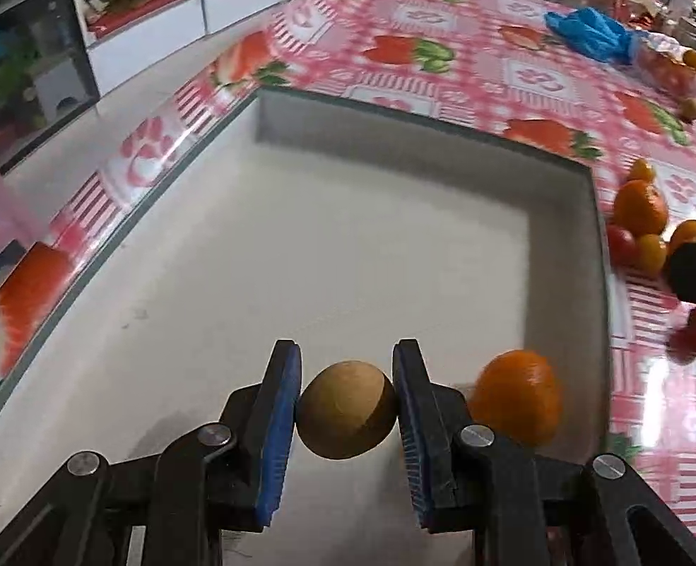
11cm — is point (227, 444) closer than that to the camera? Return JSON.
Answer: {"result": true}
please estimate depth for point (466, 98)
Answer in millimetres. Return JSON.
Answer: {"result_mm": 323}
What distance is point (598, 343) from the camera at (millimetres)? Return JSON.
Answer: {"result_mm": 156}
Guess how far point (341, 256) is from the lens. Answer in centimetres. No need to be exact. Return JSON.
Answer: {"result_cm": 22}
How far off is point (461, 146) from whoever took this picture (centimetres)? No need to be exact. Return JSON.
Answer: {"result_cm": 24}
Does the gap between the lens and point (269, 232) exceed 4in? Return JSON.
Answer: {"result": true}
